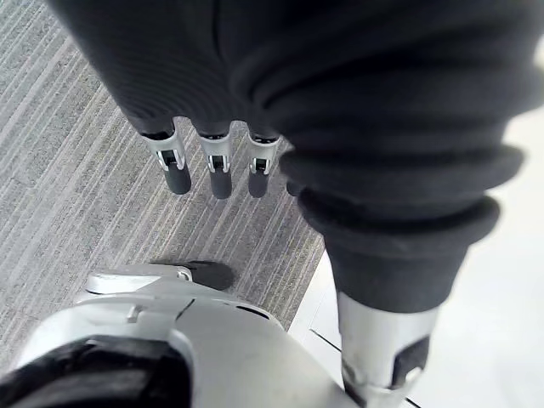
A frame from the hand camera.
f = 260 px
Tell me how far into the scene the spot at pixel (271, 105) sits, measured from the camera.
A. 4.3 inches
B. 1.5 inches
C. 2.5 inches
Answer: C.
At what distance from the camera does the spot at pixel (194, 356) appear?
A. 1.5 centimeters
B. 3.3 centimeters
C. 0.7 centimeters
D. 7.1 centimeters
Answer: D.
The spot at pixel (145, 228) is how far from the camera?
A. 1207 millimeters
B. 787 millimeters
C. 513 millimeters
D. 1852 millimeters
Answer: C.
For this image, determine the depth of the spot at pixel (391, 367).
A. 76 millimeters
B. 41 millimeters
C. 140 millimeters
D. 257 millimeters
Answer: A.
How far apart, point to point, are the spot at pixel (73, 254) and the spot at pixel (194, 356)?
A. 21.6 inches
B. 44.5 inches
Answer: A.
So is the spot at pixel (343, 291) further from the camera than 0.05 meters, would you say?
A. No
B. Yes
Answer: B.
